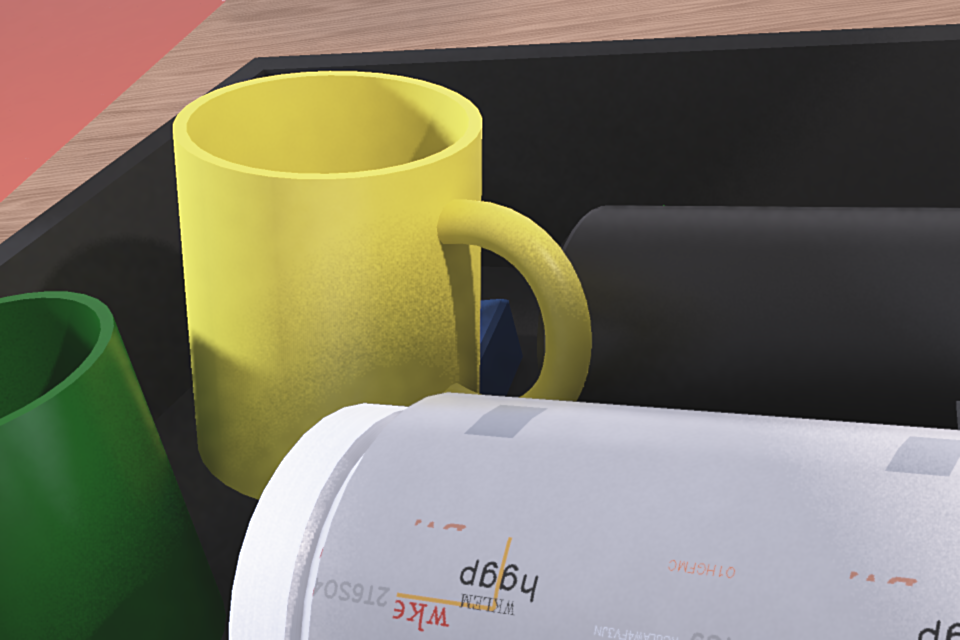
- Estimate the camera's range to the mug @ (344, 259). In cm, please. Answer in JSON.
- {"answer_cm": 36.5}
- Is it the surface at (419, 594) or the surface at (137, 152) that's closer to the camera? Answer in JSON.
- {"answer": "surface at (419, 594)"}
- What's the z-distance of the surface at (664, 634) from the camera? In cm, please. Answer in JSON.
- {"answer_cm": 24.1}
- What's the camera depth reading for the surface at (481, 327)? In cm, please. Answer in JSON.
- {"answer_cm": 47.1}
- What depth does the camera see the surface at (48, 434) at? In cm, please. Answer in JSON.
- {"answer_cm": 35.7}
